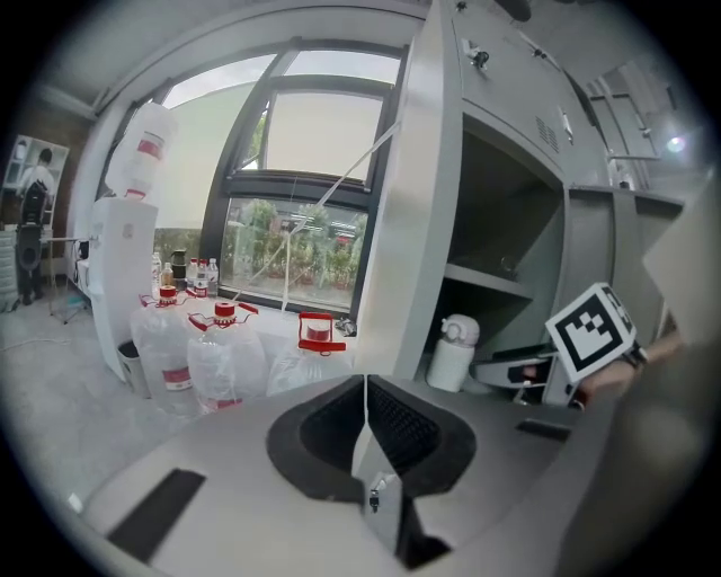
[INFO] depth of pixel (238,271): 33.8 inches
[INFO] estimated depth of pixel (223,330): 15.0 inches
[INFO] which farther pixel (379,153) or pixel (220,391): pixel (379,153)
